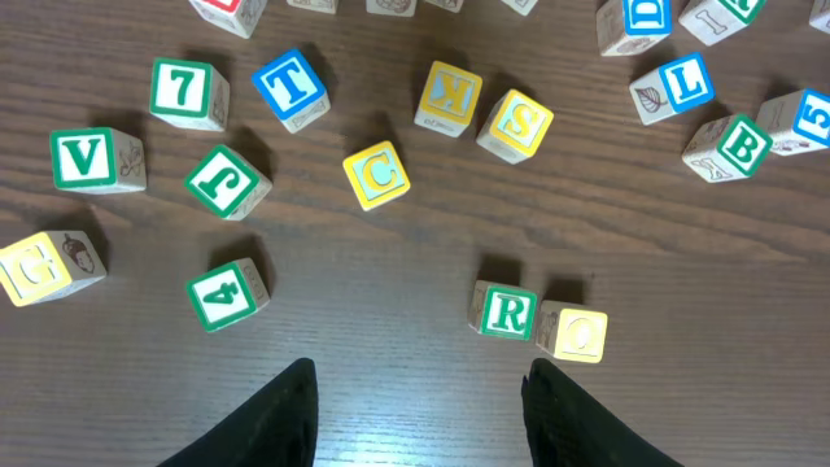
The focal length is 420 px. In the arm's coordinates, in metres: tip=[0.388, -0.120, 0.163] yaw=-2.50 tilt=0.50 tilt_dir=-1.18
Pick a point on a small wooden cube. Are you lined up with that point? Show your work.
Small wooden cube: at (49, 263)
Going straight down, the gripper lands at: (379, 293)
Offset right in the image ~ -0.171 m
Offset up in the image ~ 0.019 m
Image right, in the arm's axes = (cos(yaw), sin(yaw)) = (cos(-2.50), sin(-2.50)) = (-0.801, -0.598)
Image up, in the arm's axes = (-sin(yaw), cos(yaw)) = (0.598, -0.801)
Move = offset right * image right + offset up * image up = -0.171 * (-0.801, -0.598) + 0.019 * (0.598, -0.801) = (0.148, 0.087) m
Target = tip + move = (0.388, -0.120) + (0.148, 0.087) = (0.536, -0.033) m
Distance to move = sqrt(0.148**2 + 0.087**2) = 0.172 m
Lined up (within 0.02 m)? 0.172 >= 0.02, so no
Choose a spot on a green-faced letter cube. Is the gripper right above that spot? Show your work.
Green-faced letter cube: at (228, 292)
Going straight down, the gripper lands at: (379, 293)
Offset right in the image ~ -0.082 m
Offset up in the image ~ 0.004 m
Image right, in the arm's axes = (cos(yaw), sin(yaw)) = (cos(-2.50), sin(-2.50)) = (-0.801, -0.598)
Image up, in the arm's axes = (-sin(yaw), cos(yaw)) = (0.598, -0.801)
Move = offset right * image right + offset up * image up = -0.082 * (-0.801, -0.598) + 0.004 * (0.598, -0.801) = (0.068, 0.046) m
Target = tip + move = (0.388, -0.120) + (0.068, 0.046) = (0.456, -0.074) m
Distance to move = sqrt(0.068**2 + 0.046**2) = 0.082 m
Lined up (within 0.02 m)? 0.082 >= 0.02, so no
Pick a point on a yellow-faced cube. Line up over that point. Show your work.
Yellow-faced cube: at (376, 173)
Going straight down, the gripper lands at: (379, 293)
Offset right in the image ~ -0.004 m
Offset up in the image ~ 0.069 m
Image right, in the arm's axes = (cos(yaw), sin(yaw)) = (cos(-2.50), sin(-2.50)) = (-0.801, -0.598)
Image up, in the arm's axes = (-sin(yaw), cos(yaw)) = (0.598, -0.801)
Move = offset right * image right + offset up * image up = -0.004 * (-0.801, -0.598) + 0.069 * (0.598, -0.801) = (0.044, -0.053) m
Target = tip + move = (0.388, -0.120) + (0.044, -0.053) = (0.432, -0.173) m
Distance to move = sqrt(0.044**2 + (-0.053)**2) = 0.069 m
Already lined up (within 0.02 m)? 0.069 >= 0.02, so no
